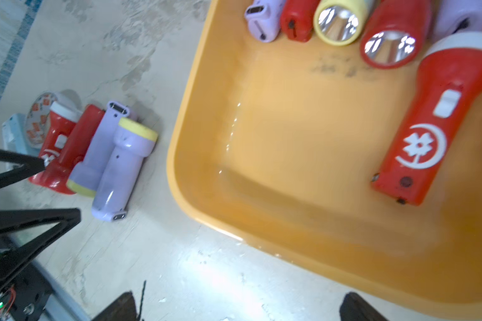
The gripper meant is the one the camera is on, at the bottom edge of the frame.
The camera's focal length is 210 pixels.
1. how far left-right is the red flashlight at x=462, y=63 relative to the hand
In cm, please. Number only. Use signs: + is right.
16.5
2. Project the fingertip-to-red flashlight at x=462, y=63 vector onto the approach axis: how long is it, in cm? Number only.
11.8
